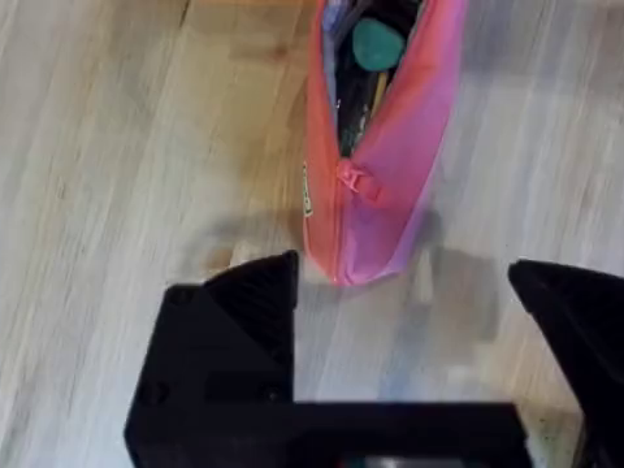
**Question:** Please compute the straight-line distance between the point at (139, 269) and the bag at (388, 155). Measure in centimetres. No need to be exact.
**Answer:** 21 cm.

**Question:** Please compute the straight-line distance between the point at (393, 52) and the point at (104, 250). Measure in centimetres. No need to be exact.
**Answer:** 27 cm.

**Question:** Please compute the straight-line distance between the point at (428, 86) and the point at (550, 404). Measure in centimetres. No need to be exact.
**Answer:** 25 cm.

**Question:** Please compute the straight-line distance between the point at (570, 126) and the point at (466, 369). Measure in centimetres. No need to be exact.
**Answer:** 20 cm.

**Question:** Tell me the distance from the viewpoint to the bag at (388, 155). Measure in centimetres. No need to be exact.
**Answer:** 30 cm.

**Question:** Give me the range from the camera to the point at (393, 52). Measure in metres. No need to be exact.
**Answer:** 0.34 m.

